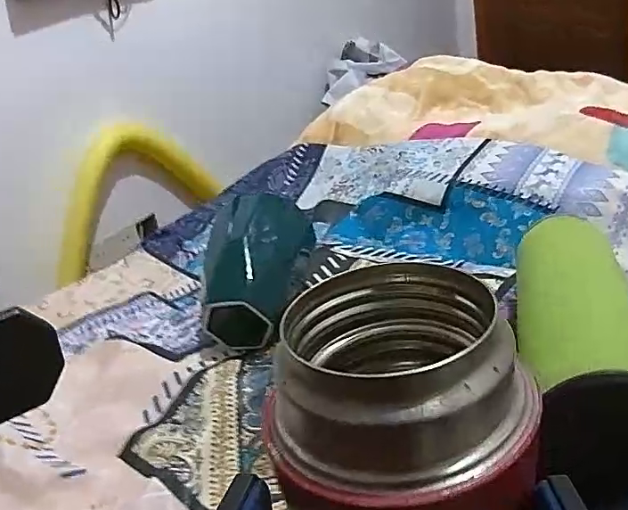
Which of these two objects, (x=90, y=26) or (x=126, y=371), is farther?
(x=90, y=26)

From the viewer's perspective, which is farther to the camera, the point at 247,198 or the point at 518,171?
the point at 518,171

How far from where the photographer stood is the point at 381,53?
184.4cm

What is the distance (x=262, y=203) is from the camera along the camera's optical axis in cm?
36.3

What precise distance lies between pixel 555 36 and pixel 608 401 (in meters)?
2.76

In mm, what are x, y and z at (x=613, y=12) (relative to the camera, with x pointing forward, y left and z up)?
(2169, -1339, 1223)

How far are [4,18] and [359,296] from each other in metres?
1.29

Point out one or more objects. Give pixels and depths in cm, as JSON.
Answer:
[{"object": "patterned bedspread", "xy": [75, 495], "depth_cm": 24.2}, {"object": "dark teal cup", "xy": [254, 262], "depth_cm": 33.3}, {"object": "green cup", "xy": [582, 335], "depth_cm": 19.1}]

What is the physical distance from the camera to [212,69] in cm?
153.1

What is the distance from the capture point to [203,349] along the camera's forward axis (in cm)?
34.9

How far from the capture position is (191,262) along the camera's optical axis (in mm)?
710

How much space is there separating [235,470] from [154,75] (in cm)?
133.9

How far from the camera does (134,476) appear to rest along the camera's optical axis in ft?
0.82

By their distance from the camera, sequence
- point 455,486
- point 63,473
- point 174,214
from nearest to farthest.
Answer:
point 455,486 → point 63,473 → point 174,214

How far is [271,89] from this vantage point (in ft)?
5.69

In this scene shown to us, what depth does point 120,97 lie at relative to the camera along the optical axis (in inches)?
51.94

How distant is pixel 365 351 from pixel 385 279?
1.6 centimetres

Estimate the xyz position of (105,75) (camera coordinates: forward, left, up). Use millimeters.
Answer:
(1271, 528, 463)
